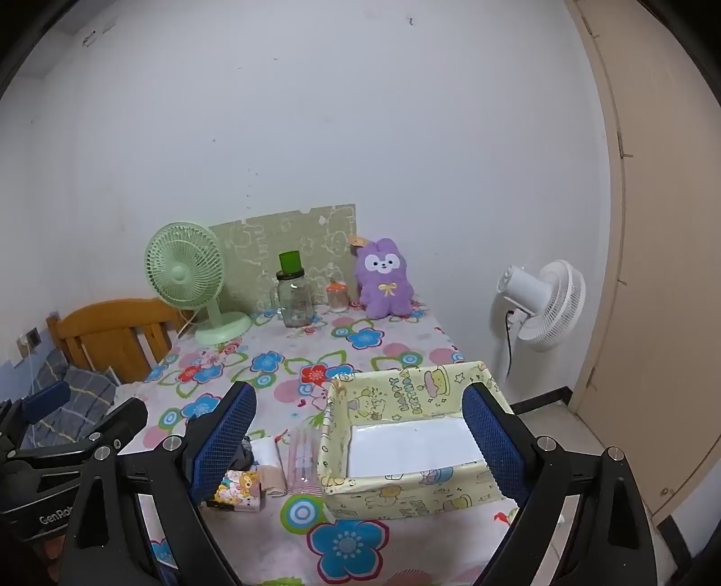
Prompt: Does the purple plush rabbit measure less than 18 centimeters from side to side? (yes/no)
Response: yes

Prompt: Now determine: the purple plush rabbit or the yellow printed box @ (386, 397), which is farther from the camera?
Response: the purple plush rabbit

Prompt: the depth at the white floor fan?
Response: 65.3 centimeters

